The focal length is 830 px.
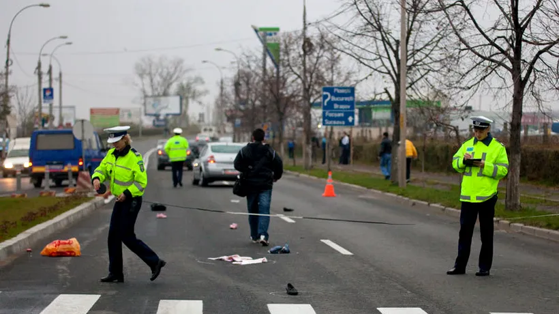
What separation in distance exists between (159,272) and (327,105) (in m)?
23.9

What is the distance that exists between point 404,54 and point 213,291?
1673 cm

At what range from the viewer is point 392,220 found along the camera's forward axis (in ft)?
56.0

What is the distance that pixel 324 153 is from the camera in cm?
5025

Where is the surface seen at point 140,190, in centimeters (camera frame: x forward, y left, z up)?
(912, 152, -36)

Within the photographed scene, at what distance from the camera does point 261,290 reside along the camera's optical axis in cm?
869

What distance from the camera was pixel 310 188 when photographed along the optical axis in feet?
90.9

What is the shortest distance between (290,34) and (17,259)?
1360 inches

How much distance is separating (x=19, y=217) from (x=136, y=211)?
731 cm

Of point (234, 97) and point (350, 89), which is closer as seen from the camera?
point (350, 89)

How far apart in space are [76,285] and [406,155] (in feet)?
65.4

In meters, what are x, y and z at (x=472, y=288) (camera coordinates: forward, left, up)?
(8.84, -2.05, -1.40)

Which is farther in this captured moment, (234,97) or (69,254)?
(234,97)

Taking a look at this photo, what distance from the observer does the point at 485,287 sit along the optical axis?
351 inches

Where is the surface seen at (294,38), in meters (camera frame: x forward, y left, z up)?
(43.06, -0.80, 6.13)

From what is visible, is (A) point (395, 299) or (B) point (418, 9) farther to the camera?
(B) point (418, 9)

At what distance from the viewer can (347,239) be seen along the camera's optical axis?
1347 centimetres

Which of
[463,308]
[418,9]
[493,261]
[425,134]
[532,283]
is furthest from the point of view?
[425,134]

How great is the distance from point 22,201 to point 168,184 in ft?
31.5

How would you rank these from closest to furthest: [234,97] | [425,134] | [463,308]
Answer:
[463,308], [425,134], [234,97]

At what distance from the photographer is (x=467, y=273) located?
995 centimetres

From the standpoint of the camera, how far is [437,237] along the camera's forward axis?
549 inches

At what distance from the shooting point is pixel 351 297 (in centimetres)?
830
